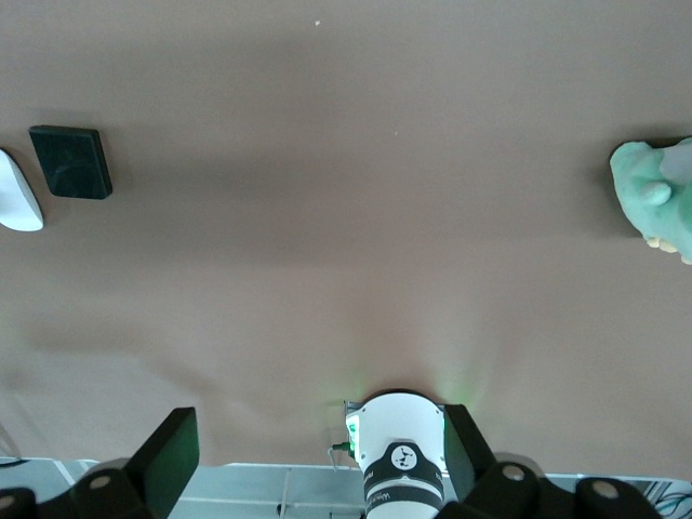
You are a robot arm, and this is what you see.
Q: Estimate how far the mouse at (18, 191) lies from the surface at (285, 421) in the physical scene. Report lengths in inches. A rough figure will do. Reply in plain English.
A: Estimated: 21in.
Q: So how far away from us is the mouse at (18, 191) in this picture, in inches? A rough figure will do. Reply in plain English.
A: About 20in.
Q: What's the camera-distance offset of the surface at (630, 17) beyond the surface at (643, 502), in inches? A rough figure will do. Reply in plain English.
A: About 12in further away.
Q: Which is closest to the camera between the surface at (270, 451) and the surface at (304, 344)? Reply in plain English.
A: Going with the surface at (304, 344).
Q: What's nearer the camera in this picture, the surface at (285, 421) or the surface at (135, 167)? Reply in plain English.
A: the surface at (135, 167)
